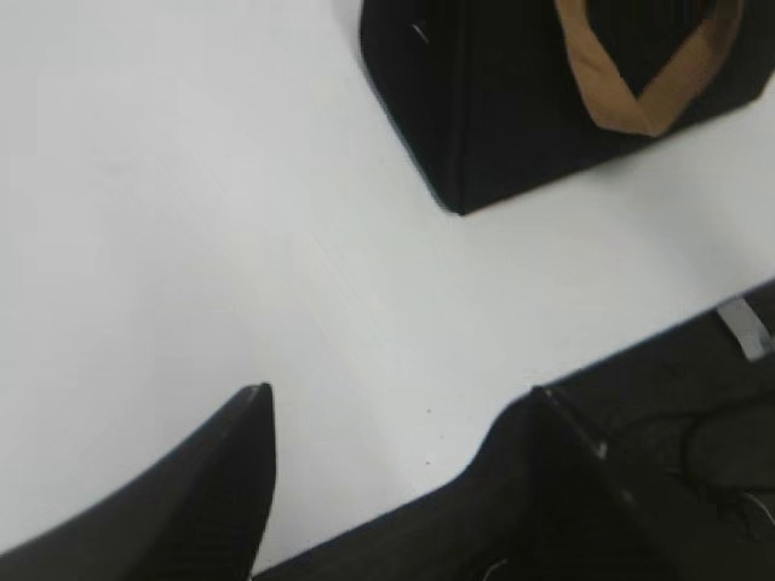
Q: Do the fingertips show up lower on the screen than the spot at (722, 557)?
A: no
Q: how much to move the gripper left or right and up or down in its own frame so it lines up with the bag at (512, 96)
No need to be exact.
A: 2 inches right, then 2 inches up
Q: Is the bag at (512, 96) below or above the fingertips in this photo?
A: above
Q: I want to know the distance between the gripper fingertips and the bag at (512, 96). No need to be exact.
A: about 9 inches
